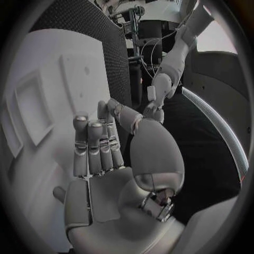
Compare the point at (94, 116) with the point at (76, 92): which one is closer to the camera? Format: JSON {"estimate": "point at (76, 92)"}
What depth does the camera see the point at (170, 120) at? (Unit: mm) Format: JSON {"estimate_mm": 1050}
Could you estimate how far the point at (174, 103) is from the camera? (Unit: mm) Format: JSON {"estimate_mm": 1460}
What is the direct line distance between the point at (174, 103) and the point at (94, 116)? (Unit: mm) Format: JSON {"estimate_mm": 1869}
quick check: the point at (73, 133) or the point at (185, 91) closer to cam? Format: JSON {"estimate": "point at (73, 133)"}
Work out how far the point at (118, 127) is from the camera's viewpoint. (Unit: mm) Format: JSON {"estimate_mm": 353}
